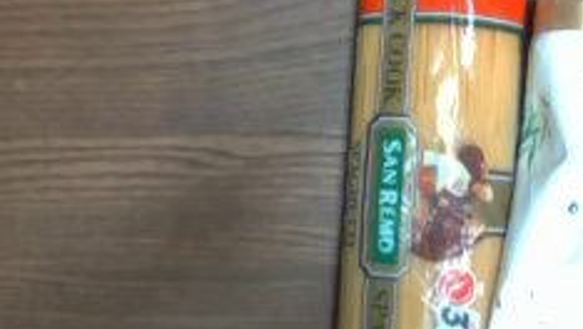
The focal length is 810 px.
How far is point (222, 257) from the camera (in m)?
0.44
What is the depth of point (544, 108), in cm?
39.7
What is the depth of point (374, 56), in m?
0.42
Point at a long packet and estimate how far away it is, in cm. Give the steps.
Position in the image: (437, 76)
Edges: (348, 198), (507, 208)
Size in pixels = √((507 − 348)² + (208 − 198)²) = 159 px
Real size ≈ 7.9 cm
Depth = focal length × real size / size in pixels = 810 × 7.9 / 159 = 40.2 cm
